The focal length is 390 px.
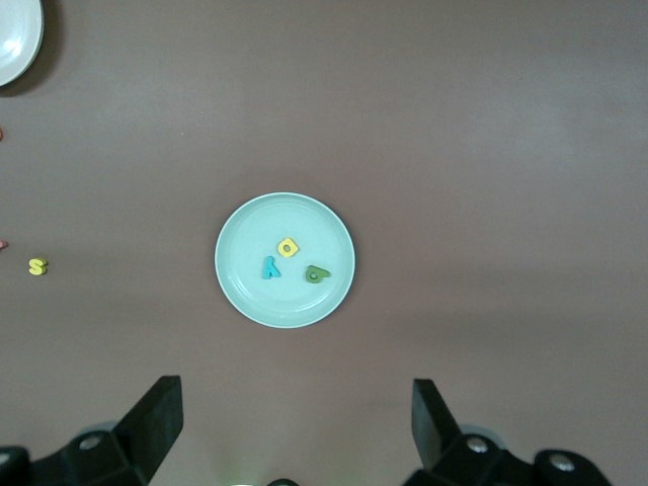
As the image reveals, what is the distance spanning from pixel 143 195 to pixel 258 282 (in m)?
0.208

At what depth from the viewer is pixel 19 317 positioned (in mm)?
599

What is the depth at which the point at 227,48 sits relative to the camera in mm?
524

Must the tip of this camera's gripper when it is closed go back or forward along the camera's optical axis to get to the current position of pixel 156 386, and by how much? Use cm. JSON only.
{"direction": "back", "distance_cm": 2.6}

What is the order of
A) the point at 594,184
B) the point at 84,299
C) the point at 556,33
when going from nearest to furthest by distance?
the point at 556,33 < the point at 594,184 < the point at 84,299

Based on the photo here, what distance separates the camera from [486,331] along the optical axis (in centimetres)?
59.7

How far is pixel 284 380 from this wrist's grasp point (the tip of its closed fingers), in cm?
48.1

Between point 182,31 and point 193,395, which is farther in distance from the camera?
point 193,395

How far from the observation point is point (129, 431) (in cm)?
11.3

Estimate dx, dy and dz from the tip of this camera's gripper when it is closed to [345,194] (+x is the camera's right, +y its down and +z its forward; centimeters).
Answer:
(3.8, -13.1, 39.7)

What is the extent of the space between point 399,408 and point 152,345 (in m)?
0.402

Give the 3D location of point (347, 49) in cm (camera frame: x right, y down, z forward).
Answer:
(2.9, -26.3, 52.4)

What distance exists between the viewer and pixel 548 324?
23.40 inches

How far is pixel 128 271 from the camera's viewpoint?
1.920 feet

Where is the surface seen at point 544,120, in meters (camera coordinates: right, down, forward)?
(0.302, -0.172, 0.539)

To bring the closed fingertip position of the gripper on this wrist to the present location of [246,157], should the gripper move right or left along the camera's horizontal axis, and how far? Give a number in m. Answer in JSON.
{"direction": "left", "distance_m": 0.102}

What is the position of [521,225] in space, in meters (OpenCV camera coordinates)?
(0.284, -0.028, 0.567)

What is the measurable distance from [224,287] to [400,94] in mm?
366

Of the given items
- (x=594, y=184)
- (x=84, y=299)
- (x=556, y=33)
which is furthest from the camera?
(x=84, y=299)

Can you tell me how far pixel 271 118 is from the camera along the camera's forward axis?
1.777 ft

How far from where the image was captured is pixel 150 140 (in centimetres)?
54.8

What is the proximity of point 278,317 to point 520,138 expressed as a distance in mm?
430

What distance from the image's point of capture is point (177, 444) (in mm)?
639

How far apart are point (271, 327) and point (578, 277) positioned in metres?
0.467

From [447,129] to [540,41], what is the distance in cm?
16.6

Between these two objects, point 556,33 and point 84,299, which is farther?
point 84,299

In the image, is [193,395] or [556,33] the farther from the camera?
[193,395]
